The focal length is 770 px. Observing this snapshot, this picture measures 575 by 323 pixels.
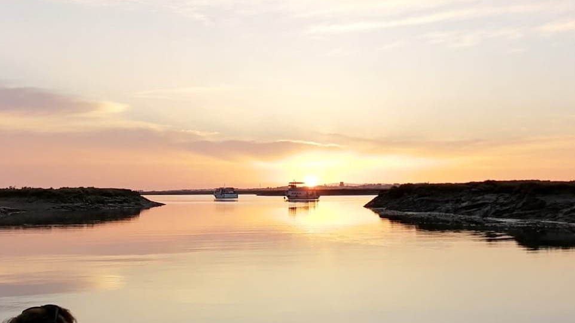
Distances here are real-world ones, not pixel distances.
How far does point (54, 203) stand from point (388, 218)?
37.6 metres

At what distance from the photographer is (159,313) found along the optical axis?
1115 cm

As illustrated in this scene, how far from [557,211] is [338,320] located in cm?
3386

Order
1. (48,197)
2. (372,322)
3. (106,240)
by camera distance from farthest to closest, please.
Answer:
(48,197)
(106,240)
(372,322)

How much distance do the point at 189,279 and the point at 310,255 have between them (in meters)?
6.05

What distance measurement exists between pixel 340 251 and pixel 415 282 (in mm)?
7497

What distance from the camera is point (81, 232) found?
3332 centimetres

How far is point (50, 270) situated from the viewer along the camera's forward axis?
17.0 meters

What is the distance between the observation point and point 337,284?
14494 mm

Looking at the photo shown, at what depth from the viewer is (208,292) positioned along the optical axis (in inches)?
524

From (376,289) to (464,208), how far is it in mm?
38954

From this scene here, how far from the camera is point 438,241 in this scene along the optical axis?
2547 cm

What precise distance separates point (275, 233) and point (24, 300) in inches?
747

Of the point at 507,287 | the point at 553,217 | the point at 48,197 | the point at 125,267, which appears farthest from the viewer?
the point at 48,197

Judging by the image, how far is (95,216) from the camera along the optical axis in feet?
189

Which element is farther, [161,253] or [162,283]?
[161,253]

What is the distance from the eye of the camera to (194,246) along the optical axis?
78.1ft

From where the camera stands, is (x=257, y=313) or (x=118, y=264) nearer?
(x=257, y=313)

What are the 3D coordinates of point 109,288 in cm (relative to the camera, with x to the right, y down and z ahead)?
(-321, 230, 1403)

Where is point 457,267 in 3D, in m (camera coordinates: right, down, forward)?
(3.84, 2.40, 17.05)

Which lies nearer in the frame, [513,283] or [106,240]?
[513,283]

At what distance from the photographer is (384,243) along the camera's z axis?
25.1 m

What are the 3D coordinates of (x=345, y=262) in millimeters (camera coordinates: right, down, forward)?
(1414, 2491, 18651)
